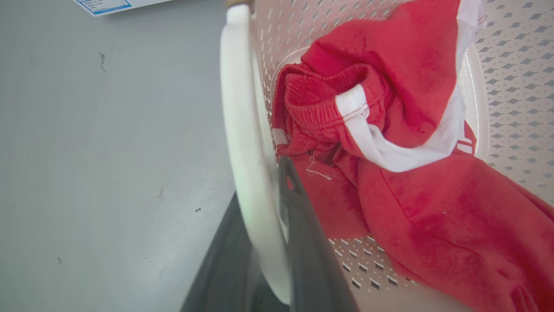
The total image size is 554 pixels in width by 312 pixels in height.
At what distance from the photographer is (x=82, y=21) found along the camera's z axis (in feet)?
1.27

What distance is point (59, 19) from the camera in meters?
0.39

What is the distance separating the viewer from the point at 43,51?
38.8 centimetres
